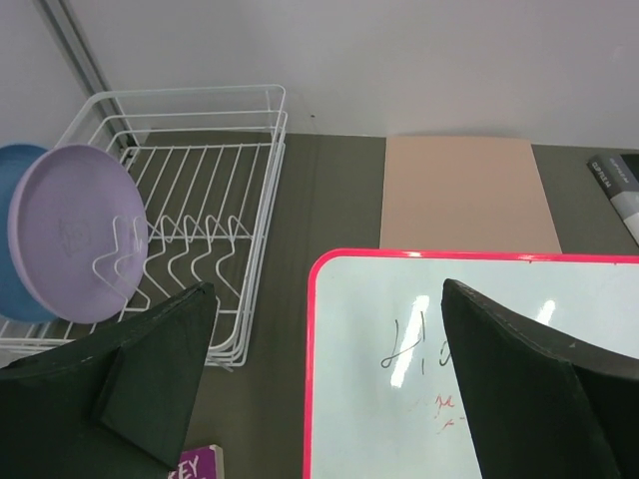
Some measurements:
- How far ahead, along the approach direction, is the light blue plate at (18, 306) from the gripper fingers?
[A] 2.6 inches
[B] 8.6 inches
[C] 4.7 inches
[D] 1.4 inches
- C
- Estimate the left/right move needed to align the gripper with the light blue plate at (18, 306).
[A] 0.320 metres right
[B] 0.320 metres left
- B
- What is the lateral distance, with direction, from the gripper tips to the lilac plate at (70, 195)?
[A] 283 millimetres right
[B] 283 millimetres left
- B
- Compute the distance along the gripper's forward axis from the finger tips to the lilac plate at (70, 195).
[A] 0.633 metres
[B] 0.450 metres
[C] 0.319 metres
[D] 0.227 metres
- D
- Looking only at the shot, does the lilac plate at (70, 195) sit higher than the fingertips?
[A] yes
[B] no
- A
